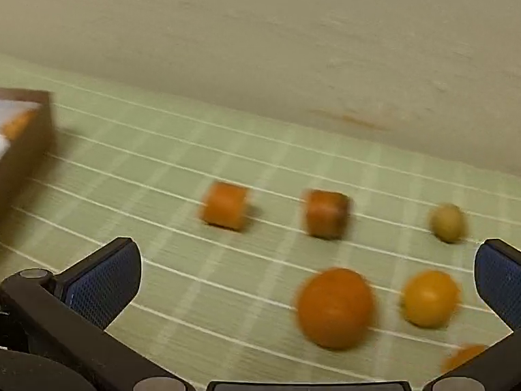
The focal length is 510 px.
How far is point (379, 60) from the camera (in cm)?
45.9
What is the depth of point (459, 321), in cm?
28.3
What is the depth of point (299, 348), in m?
0.255
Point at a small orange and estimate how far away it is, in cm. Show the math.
Location: (334, 306)
Edge pixels: (296, 309), (374, 309)
Span in the image = 374 - 296 = 78 px
Real span ≈ 4.0 cm
Depth = focal length · real span / span in the image = 510 · 4.0 / 78 = 26.2 cm
